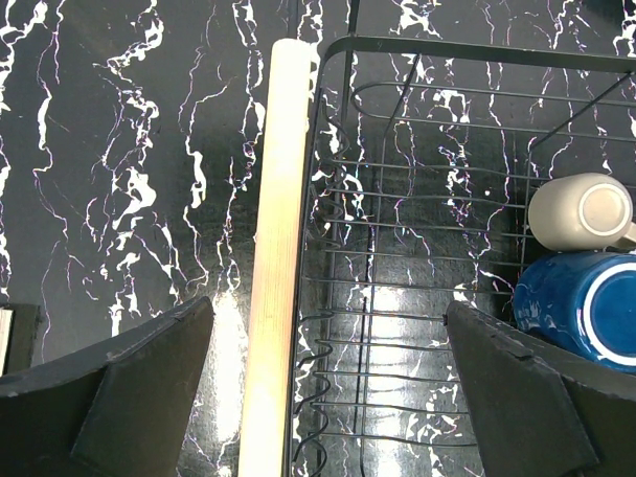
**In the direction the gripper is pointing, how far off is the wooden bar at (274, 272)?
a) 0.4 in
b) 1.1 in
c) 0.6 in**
b) 1.1 in

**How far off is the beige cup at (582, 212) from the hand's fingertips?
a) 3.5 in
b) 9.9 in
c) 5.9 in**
b) 9.9 in

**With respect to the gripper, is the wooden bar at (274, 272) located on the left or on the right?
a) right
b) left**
b) left

